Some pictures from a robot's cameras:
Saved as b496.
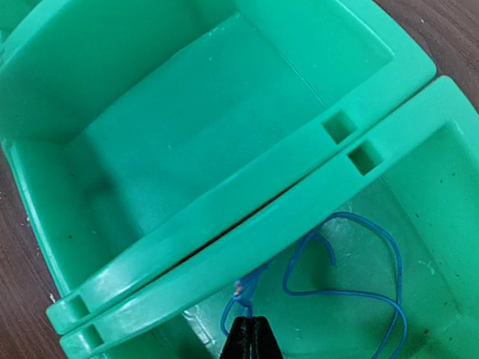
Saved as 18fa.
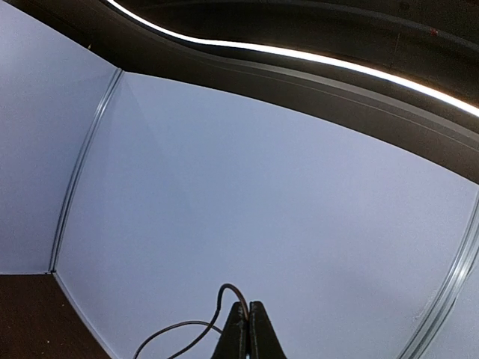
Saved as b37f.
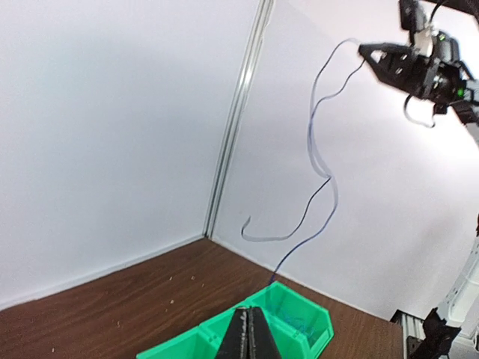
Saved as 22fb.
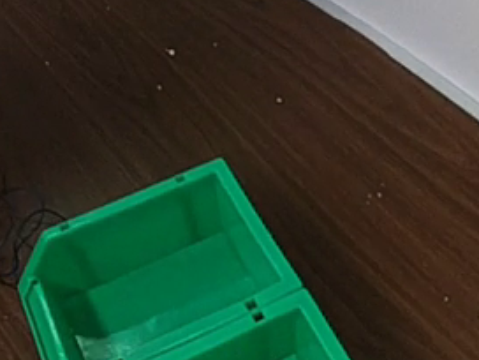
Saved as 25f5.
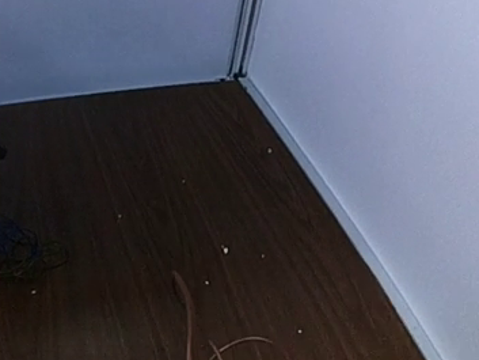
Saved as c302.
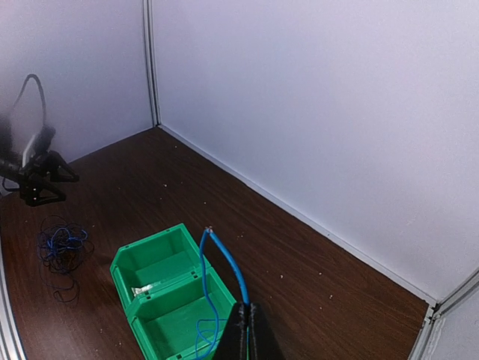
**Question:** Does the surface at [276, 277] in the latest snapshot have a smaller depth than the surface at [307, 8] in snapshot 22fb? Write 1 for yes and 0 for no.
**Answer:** 1

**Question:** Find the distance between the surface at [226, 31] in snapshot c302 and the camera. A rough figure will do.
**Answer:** About 23 inches

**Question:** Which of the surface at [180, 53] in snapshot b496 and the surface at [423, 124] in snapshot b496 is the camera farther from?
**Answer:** The surface at [180, 53] in snapshot b496

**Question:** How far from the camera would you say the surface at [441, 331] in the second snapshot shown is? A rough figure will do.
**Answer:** About 12 inches

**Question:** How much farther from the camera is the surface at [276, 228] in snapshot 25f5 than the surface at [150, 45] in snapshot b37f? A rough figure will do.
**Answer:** 6 inches

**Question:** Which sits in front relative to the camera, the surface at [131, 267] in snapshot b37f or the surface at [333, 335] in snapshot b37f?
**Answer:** The surface at [333, 335] in snapshot b37f

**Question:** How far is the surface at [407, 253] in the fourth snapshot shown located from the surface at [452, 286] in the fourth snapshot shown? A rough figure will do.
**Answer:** About 2 inches

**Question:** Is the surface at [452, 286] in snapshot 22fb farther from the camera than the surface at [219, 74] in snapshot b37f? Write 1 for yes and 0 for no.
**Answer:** 0

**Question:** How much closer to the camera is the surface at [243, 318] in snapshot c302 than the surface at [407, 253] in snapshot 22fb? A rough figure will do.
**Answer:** 15 inches

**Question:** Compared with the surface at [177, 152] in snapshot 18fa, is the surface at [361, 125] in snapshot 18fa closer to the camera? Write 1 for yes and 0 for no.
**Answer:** 0

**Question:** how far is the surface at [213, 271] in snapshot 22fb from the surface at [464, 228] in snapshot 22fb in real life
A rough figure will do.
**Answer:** About 8 inches

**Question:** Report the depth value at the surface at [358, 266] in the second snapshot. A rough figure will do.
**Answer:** About 17 inches

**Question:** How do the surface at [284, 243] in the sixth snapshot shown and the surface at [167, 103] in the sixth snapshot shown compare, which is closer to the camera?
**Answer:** The surface at [284, 243] in the sixth snapshot shown

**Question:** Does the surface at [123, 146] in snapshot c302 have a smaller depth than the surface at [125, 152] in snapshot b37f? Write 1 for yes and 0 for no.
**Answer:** 0

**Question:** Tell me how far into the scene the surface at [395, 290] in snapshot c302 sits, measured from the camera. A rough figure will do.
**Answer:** About 18 inches

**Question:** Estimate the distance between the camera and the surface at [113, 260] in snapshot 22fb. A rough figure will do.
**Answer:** About 18 inches

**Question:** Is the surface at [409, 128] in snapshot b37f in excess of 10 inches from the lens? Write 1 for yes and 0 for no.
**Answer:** 1

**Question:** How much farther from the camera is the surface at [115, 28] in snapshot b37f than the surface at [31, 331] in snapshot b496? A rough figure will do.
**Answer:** 8 inches

